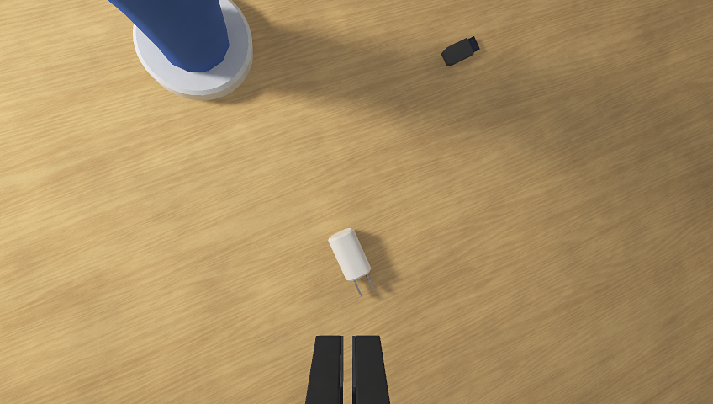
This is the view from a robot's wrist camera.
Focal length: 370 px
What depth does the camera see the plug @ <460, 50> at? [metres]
0.362 metres

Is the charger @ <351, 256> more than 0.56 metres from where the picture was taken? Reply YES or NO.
NO

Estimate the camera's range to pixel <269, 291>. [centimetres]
33.3 centimetres

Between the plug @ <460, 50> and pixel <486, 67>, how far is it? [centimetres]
3.6 centimetres

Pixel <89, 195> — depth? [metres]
0.299 metres

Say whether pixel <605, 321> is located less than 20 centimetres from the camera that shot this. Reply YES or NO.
NO

